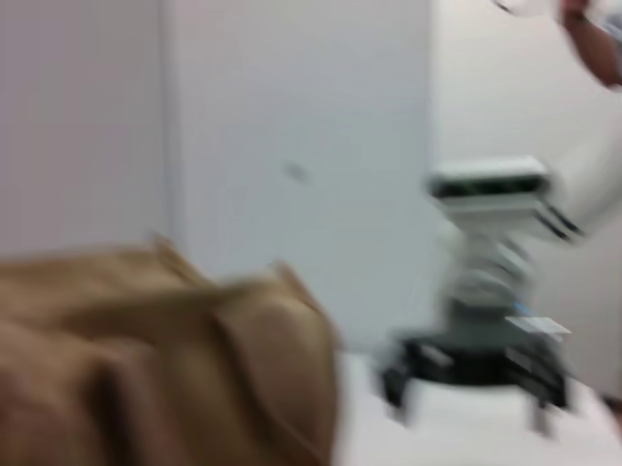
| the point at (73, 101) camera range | 755 mm |
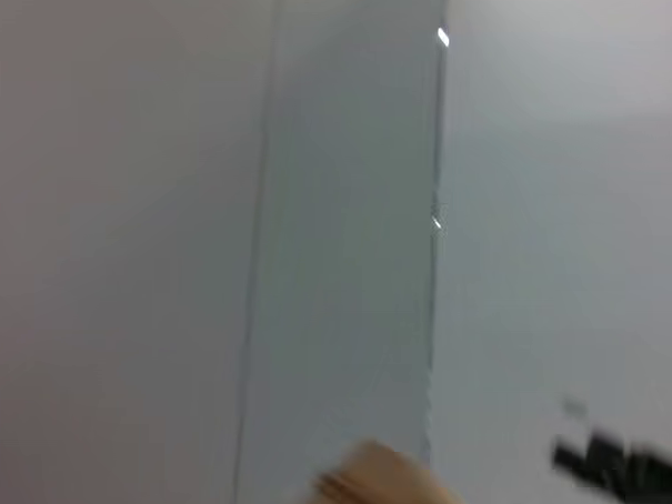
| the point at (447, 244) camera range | 1005 mm |
